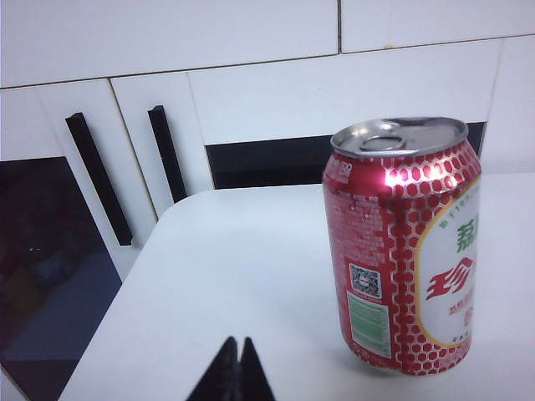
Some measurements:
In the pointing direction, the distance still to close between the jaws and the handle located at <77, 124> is 27 cm.
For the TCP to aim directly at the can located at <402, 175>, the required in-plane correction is 6 cm right and 2 cm up.
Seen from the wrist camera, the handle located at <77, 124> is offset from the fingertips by 17 cm left.
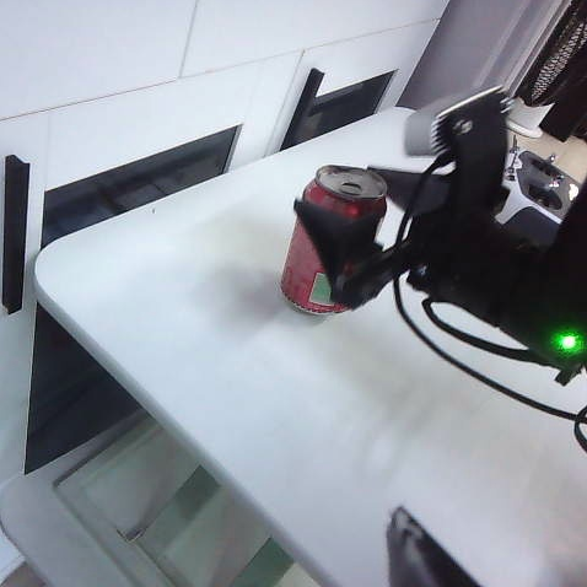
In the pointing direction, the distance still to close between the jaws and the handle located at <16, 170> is 31 cm.
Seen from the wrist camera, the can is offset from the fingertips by 10 cm right.
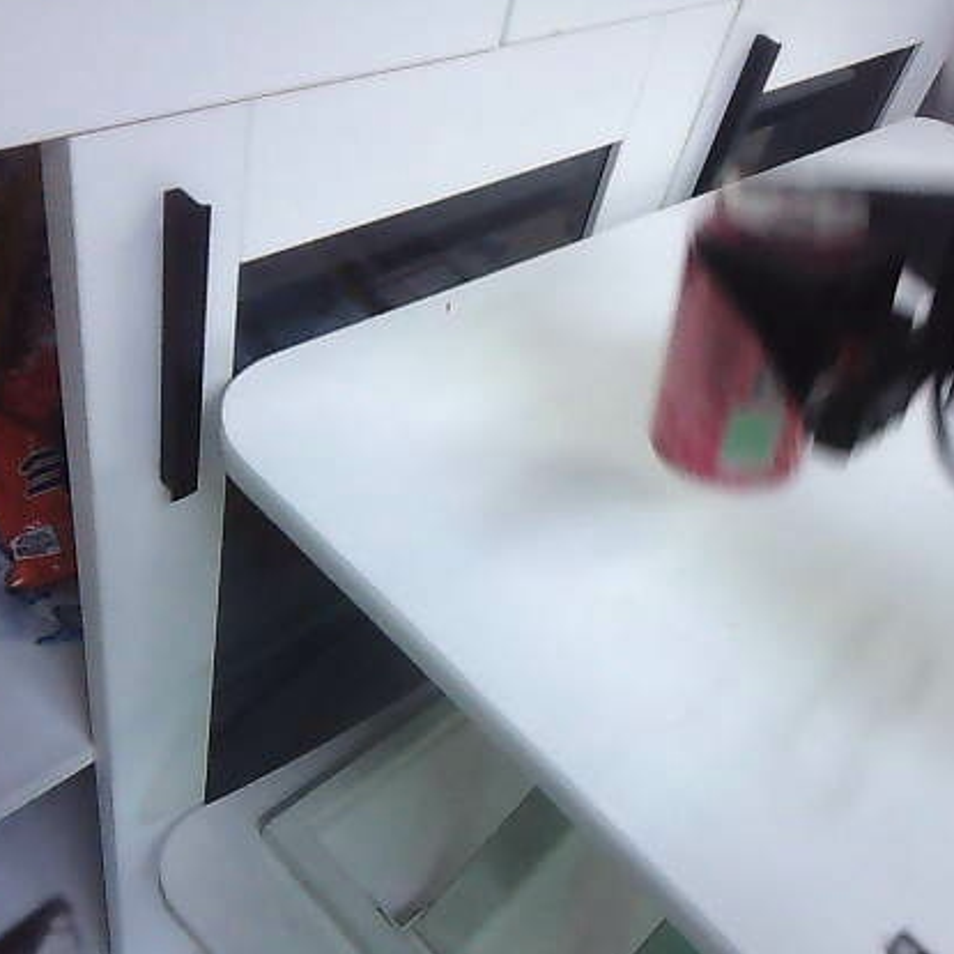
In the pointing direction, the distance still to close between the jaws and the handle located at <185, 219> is 31 cm.
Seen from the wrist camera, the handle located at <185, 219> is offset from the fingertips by 13 cm left.
